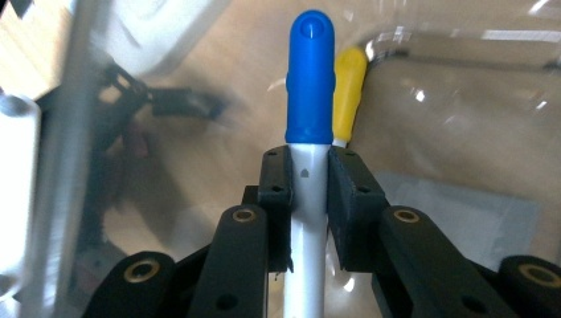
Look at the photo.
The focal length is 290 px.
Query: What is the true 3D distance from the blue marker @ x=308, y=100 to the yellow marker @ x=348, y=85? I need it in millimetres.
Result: Looks like 47 mm.
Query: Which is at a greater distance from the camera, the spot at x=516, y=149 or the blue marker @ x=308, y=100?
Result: The spot at x=516, y=149, I'd say.
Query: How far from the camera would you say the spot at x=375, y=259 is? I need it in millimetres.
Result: Roughly 77 mm from the viewpoint.
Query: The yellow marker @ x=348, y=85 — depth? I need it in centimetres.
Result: Depth: 14 cm.
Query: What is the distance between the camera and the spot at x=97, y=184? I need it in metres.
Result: 0.23 m or so.
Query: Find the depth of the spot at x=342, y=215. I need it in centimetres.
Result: About 8 cm.
